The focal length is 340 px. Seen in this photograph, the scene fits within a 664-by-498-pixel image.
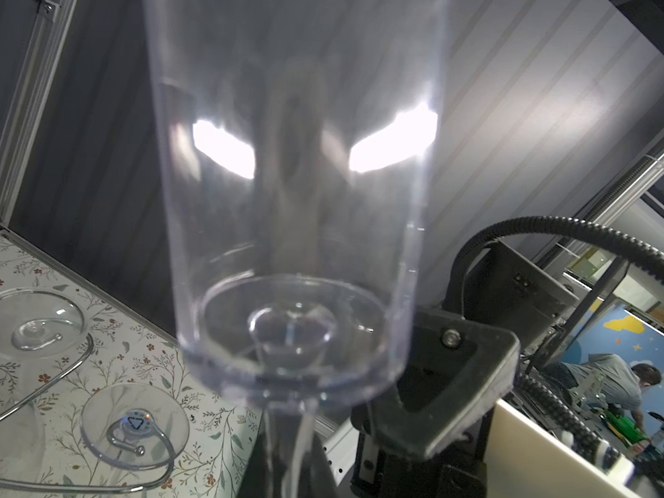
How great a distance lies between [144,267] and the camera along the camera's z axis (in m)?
0.72

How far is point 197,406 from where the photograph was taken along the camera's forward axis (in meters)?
0.62

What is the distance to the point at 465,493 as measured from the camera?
0.16m

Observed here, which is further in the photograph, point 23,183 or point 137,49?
point 23,183

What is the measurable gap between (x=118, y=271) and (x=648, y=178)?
106.5 cm

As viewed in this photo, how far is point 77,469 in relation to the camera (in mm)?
416

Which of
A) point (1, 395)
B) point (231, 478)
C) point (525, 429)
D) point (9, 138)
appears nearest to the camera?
point (525, 429)

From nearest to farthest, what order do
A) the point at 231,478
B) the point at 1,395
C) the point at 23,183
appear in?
the point at 1,395, the point at 231,478, the point at 23,183

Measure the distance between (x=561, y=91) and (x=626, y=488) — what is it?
66.9 centimetres

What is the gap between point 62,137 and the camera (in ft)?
2.06

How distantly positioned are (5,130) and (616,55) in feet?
3.68

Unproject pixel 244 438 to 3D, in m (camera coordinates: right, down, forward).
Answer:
(-0.178, 0.357, 0.643)

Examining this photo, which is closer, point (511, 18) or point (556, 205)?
point (511, 18)

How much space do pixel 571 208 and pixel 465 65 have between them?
1.093 ft

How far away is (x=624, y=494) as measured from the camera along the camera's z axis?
142mm

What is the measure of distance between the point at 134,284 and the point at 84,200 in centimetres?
20.4

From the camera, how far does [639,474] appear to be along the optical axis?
15.5cm

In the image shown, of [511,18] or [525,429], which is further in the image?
[511,18]

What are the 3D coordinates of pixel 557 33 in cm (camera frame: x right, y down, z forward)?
(36.3, -33.1, 62.2)

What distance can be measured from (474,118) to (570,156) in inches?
7.55

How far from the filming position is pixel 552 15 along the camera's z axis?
0.61 metres

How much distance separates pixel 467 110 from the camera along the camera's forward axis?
2.136 feet

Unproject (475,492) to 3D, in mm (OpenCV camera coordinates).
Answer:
(65, 105, 163)
